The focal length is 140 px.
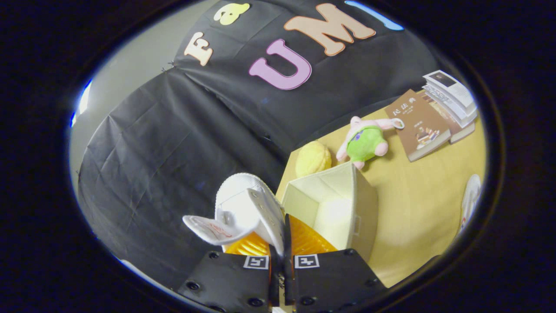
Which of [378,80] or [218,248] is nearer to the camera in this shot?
[378,80]

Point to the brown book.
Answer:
(417,126)

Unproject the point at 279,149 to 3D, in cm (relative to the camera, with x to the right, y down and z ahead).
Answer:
(-1.0, -11.2, 108.8)

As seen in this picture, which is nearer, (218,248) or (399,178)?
(399,178)

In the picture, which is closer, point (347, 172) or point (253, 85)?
point (347, 172)

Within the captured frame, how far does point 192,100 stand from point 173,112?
0.634 ft

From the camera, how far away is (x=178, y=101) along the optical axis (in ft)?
2.448

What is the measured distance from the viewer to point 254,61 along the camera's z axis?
0.621 metres

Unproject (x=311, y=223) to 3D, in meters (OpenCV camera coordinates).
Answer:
(0.091, 0.210, 0.385)

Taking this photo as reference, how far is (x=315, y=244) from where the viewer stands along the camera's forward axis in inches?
3.44

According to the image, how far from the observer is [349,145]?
0.409 meters

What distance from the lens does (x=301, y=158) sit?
593mm

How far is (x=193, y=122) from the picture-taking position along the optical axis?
0.783 meters

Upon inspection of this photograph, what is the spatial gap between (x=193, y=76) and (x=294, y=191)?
4.073 feet

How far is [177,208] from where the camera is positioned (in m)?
0.584

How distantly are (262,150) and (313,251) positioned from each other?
0.936 meters

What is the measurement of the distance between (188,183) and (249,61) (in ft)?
2.914

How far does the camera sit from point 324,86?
64.4 centimetres
